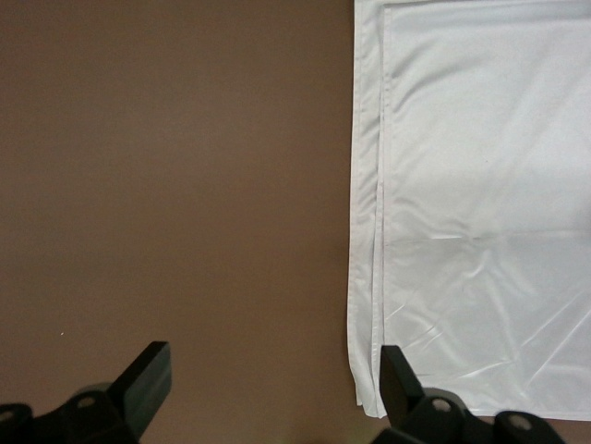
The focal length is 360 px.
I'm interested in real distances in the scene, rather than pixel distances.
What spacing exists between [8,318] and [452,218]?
0.804 metres

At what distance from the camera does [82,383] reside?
2.200 feet

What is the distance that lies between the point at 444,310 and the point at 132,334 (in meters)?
0.555

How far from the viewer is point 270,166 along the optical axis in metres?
0.576

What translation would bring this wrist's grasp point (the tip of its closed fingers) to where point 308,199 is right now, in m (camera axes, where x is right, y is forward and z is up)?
(0.027, 0.420, 0.106)

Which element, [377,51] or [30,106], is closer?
[377,51]

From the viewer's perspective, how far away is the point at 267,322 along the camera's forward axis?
630mm

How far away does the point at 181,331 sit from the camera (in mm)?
640

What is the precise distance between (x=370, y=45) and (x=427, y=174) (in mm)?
213

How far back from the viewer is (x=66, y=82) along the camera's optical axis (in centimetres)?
56.2

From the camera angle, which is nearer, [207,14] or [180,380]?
[207,14]

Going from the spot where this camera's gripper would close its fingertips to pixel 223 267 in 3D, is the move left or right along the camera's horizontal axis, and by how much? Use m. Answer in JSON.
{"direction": "left", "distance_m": 0.119}

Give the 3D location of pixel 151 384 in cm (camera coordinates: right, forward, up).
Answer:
(-5.5, 13.2, -5.9)

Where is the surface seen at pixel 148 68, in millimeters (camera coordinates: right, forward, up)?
(-234, 554, 244)

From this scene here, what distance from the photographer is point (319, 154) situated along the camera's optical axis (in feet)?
1.867

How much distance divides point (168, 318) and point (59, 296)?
20.1 cm

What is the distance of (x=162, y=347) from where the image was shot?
14.2 cm

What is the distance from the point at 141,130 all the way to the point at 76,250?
0.790ft

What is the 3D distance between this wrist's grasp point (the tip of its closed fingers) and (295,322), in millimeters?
476

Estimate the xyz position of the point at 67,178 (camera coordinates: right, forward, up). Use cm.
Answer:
(-38.5, 59.3, 8.0)

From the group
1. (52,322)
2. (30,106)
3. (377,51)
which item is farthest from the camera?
(52,322)

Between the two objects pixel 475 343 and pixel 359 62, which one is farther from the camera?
pixel 475 343

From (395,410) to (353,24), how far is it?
54.6 centimetres

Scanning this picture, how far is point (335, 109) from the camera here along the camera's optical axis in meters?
0.555

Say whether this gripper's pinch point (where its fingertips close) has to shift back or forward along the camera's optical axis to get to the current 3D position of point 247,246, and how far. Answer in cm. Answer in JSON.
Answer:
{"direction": "forward", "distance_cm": 44.0}

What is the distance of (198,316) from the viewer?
2.077 feet

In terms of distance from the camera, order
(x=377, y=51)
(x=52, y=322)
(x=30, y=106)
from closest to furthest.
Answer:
(x=377, y=51), (x=30, y=106), (x=52, y=322)
